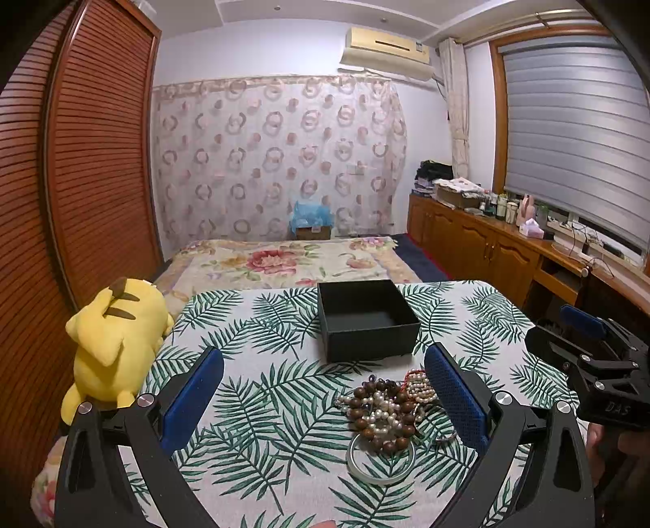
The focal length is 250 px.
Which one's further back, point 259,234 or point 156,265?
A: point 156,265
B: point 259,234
B
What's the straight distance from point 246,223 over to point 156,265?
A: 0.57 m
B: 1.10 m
B
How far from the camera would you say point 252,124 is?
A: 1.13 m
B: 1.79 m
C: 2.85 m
B
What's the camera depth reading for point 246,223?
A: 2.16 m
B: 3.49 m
A
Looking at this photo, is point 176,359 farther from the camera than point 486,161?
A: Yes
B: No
B
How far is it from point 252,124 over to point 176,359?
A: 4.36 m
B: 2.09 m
B
